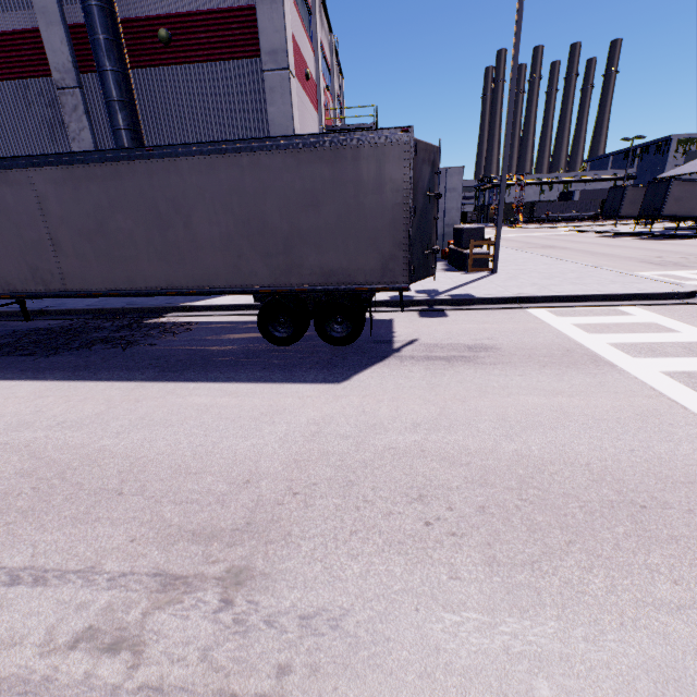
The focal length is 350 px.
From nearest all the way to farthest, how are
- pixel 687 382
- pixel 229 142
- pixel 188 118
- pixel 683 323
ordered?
pixel 687 382 → pixel 229 142 → pixel 683 323 → pixel 188 118

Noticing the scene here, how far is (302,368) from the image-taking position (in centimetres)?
647

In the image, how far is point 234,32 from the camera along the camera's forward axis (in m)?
12.3

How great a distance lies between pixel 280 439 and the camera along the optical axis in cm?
437

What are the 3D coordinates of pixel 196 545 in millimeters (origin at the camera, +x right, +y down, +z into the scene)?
(-1293, 1673, 2967)

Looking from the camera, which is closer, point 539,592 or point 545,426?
point 539,592

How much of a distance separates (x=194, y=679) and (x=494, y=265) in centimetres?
1486

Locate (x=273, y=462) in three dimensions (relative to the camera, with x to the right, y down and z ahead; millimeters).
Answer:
(-847, 1292, 3955)

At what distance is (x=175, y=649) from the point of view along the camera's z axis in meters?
2.23

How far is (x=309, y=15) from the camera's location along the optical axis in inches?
711

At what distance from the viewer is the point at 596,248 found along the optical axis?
23938 millimetres

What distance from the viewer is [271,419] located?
4.82 m

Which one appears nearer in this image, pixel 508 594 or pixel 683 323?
pixel 508 594

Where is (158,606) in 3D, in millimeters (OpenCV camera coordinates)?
(-1363, 1848, 2500)

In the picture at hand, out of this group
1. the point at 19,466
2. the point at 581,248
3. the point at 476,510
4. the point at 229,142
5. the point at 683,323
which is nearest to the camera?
the point at 476,510

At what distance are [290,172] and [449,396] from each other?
4916 millimetres

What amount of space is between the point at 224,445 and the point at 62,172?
6832 mm

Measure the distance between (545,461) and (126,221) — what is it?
27.5 feet

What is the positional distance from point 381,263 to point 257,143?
124 inches

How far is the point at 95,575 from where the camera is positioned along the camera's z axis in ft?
9.00

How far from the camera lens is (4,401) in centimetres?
573

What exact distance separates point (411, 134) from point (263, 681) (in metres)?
7.09

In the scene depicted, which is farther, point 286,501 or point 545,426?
point 545,426
